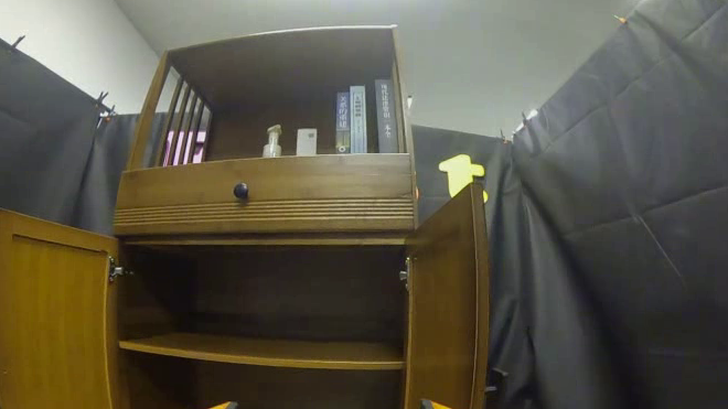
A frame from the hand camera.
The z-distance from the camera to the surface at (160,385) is 23.4 inches.
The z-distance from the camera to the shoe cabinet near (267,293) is 34.1 inches.
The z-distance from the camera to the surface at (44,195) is 33.9 inches.
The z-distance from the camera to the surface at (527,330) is 43.9 inches.
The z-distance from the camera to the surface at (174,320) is 27.9 inches.
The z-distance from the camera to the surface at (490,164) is 61.0 inches.
